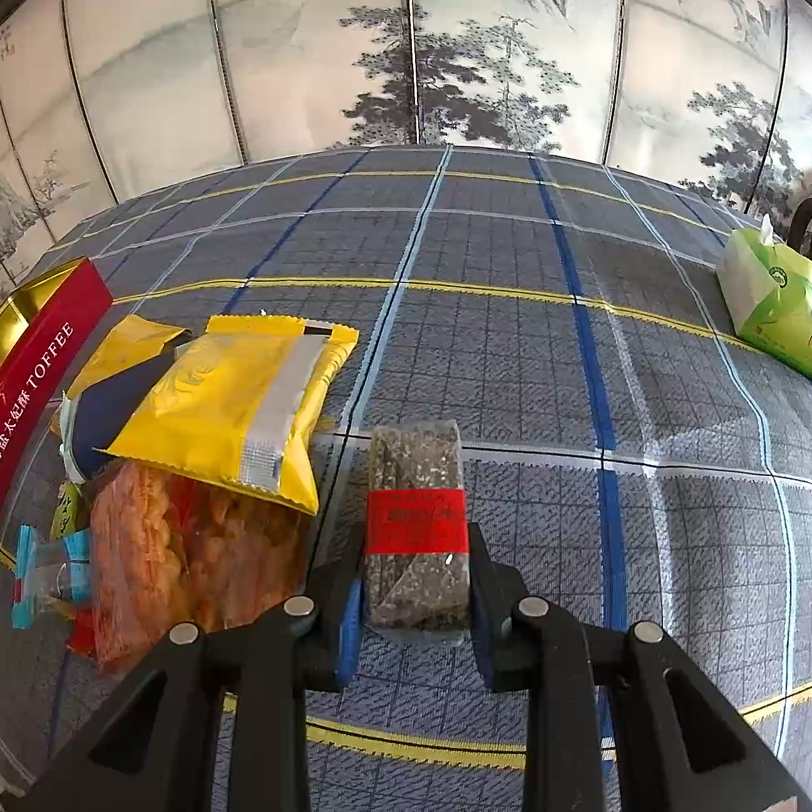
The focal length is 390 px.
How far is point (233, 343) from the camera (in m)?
0.14
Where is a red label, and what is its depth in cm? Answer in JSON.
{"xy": [409, 522], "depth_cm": 9.9}
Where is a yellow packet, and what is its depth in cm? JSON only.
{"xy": [231, 417], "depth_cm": 10.7}
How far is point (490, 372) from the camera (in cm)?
17.0
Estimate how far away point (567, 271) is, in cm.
21.9
